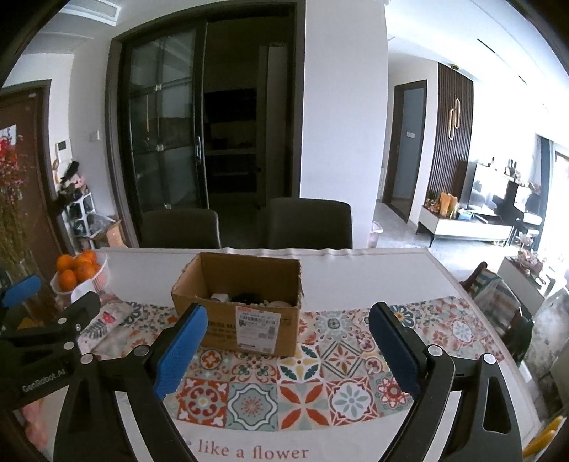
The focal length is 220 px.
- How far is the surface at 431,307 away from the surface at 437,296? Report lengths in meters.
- About 0.06 m.
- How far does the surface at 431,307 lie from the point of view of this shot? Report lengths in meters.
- About 0.52 m.
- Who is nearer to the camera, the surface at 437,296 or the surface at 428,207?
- The surface at 437,296.
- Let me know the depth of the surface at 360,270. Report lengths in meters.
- About 0.69 m.
